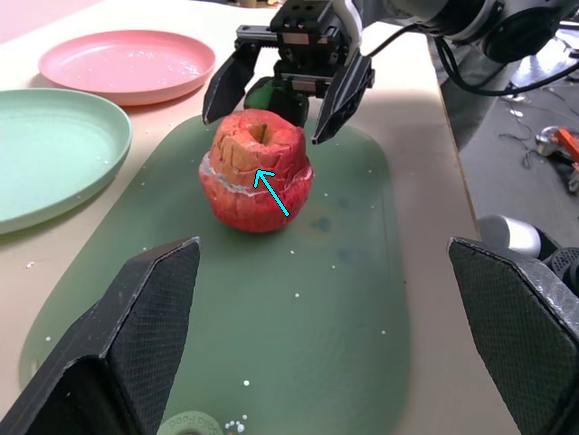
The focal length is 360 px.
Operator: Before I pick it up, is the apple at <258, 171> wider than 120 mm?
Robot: No.
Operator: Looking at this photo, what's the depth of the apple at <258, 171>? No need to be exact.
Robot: 204 mm.
